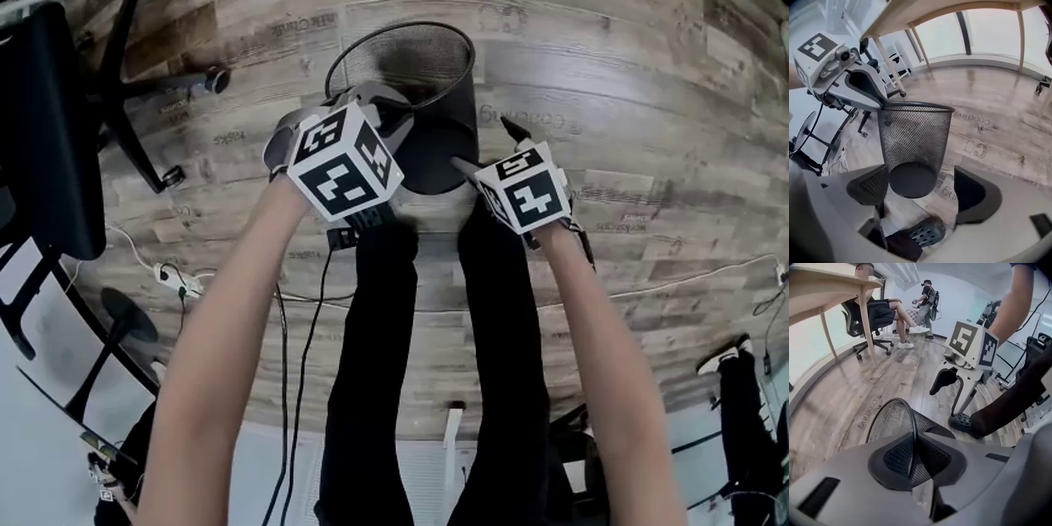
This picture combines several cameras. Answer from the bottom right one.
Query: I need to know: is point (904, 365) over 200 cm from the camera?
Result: no
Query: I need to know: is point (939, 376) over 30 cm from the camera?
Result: no
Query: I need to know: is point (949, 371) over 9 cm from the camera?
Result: yes
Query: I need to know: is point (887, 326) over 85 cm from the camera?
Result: yes
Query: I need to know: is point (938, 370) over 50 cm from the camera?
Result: no
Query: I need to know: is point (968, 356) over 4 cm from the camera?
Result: yes
